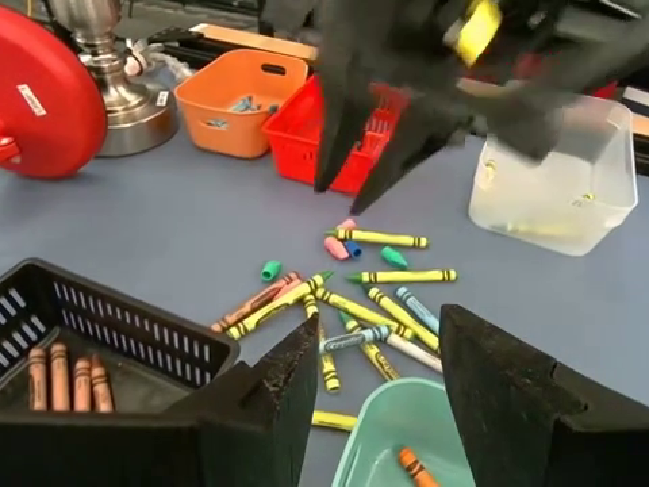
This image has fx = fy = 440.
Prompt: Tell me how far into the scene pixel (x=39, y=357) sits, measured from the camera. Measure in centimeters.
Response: Approximately 27.4 cm

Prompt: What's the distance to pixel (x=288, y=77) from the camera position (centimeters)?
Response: Approximately 53.6 cm

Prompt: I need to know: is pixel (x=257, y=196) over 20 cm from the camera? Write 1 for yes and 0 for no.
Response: 1

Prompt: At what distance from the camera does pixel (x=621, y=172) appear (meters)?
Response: Approximately 0.390 m

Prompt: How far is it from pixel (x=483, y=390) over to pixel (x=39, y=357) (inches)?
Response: Approximately 11.4 in

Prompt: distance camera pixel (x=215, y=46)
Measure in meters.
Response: Approximately 0.656 m

